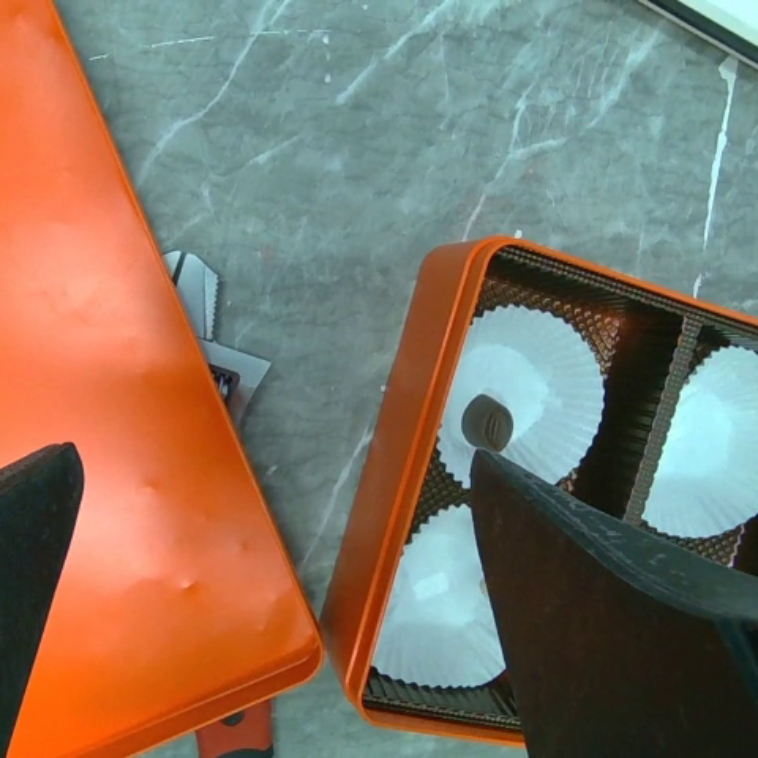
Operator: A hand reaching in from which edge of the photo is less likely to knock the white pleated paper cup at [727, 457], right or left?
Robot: left
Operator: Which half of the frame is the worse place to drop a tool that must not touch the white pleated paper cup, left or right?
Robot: right
